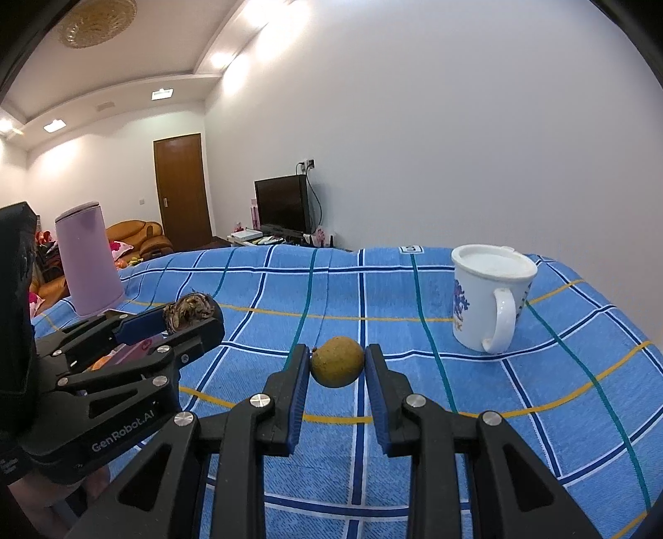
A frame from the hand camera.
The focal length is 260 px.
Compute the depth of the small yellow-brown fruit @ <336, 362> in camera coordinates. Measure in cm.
11.0cm

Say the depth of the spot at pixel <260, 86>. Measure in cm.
206.0cm

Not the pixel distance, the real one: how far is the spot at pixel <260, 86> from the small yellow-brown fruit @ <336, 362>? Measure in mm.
2842mm

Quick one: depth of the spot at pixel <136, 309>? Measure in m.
0.379m

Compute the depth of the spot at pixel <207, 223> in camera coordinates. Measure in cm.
414.0cm

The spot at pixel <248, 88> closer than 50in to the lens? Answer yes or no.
no

